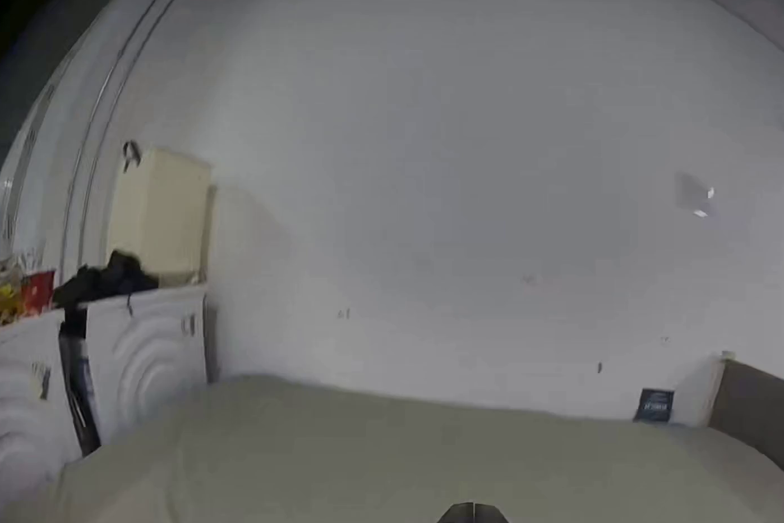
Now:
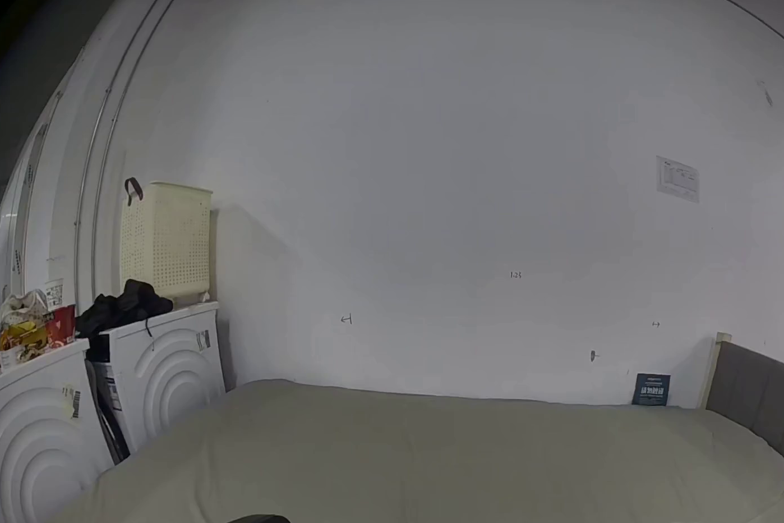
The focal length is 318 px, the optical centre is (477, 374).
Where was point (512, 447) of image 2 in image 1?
[519, 459]
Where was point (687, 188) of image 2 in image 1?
[700, 204]
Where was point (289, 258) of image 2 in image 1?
[288, 245]
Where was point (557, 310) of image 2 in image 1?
[565, 318]
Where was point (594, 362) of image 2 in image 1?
[600, 374]
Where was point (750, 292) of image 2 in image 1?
[755, 312]
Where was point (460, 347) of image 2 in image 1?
[463, 351]
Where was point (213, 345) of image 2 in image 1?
[198, 332]
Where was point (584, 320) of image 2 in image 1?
[592, 331]
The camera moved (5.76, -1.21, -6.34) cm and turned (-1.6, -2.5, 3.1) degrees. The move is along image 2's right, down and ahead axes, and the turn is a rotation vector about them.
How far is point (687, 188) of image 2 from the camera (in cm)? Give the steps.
Same point in image 1: (700, 204)
Lens distortion: too large to triangulate
Depth by eye ≈ 101.1 cm
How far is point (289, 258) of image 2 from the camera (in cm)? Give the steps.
Same point in image 1: (288, 245)
Lens distortion: too large to triangulate
Depth by eye ≈ 110.0 cm
